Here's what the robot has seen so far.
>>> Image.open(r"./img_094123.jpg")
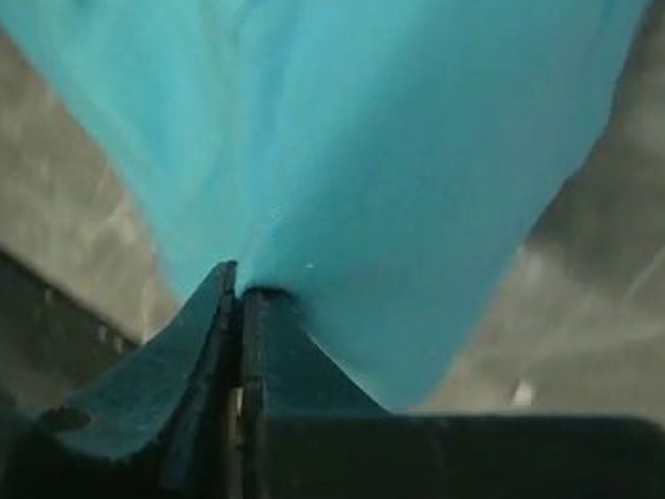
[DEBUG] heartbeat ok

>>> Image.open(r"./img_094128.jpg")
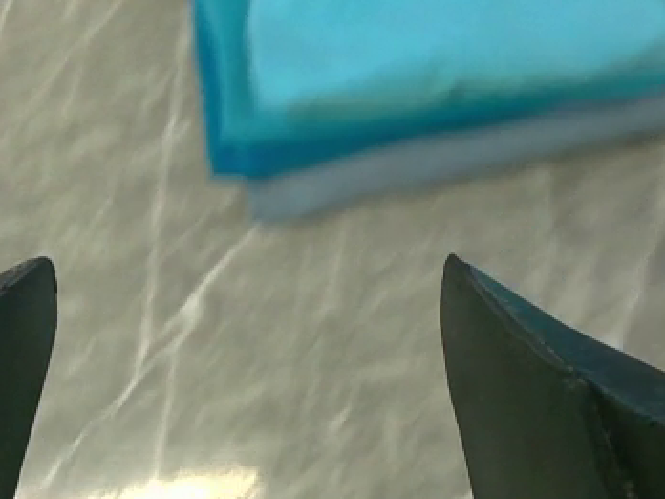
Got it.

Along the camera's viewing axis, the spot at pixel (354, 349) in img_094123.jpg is 17.1 centimeters out.
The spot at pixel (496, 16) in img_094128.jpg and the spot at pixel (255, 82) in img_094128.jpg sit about 12.0 centimeters from each other.
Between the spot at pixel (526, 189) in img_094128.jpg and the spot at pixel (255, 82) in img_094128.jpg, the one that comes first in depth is the spot at pixel (255, 82) in img_094128.jpg.
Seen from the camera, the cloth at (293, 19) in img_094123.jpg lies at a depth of 26.8 centimeters.
